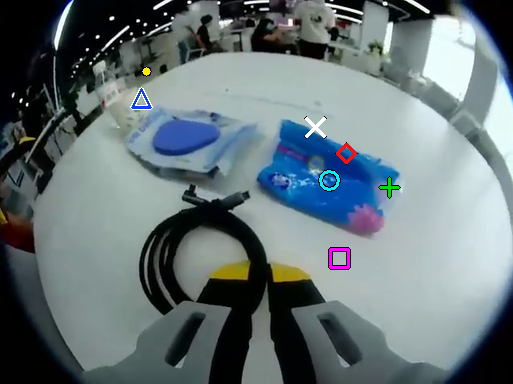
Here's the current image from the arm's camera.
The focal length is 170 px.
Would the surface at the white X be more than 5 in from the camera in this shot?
yes
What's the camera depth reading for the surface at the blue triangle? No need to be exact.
about 15 in
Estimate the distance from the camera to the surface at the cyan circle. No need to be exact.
about 6 in
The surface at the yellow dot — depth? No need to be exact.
about 115 in
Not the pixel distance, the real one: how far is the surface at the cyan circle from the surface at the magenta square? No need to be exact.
about 3 in
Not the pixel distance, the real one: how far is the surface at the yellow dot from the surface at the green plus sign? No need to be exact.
about 206 in
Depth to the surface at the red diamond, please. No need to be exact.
about 6 in
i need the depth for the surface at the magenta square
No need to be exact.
about 5 in
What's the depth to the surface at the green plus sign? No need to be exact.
about 5 in
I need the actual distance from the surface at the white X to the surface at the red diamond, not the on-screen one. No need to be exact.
about 4 in
